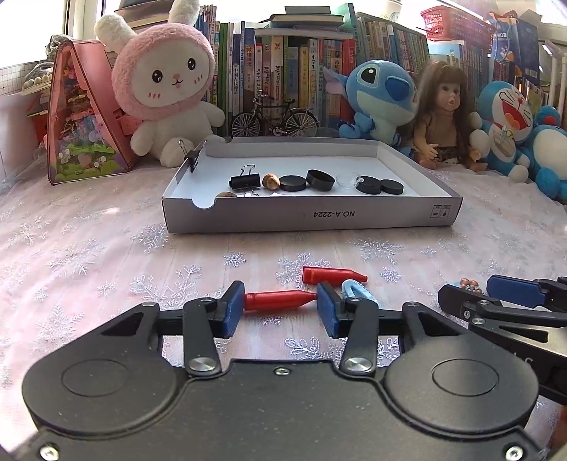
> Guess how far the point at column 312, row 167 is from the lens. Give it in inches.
15.0 inches
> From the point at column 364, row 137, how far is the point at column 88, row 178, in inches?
19.3 inches
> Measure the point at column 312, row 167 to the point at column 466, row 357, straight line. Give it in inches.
13.8 inches
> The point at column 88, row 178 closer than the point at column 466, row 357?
no
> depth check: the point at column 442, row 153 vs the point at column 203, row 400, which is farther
the point at column 442, row 153
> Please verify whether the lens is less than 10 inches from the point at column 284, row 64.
no
